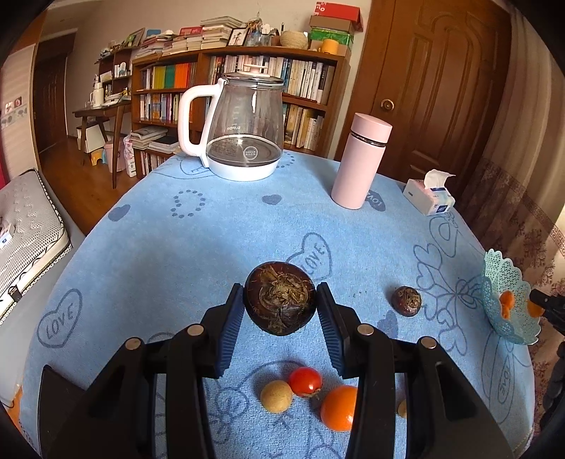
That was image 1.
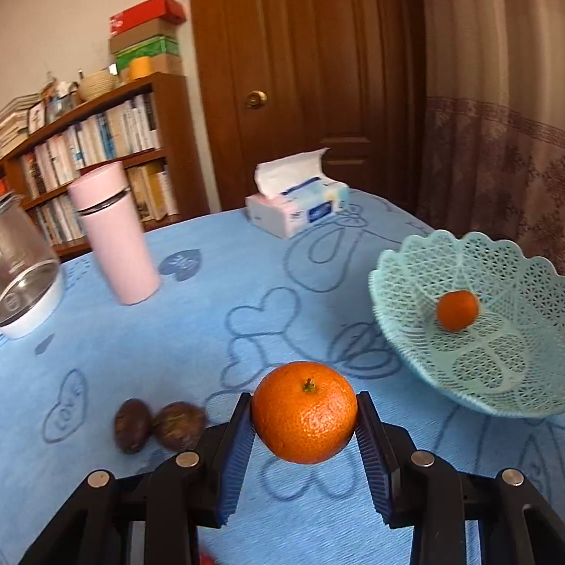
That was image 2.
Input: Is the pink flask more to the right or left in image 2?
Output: left
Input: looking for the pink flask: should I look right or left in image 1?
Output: right
